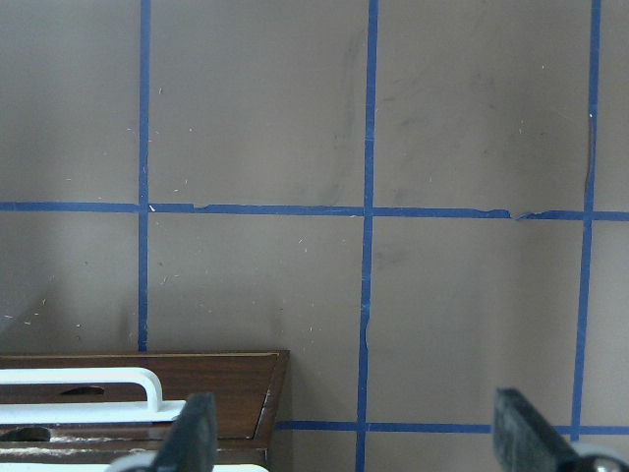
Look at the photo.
Query: From fingertips to the handle at pixel (151, 410), what's the distance? A rough figure will do. Tell me briefly.
Result: Straight-line range from the fingertips to the handle at pixel (151, 410): 255 millimeters.
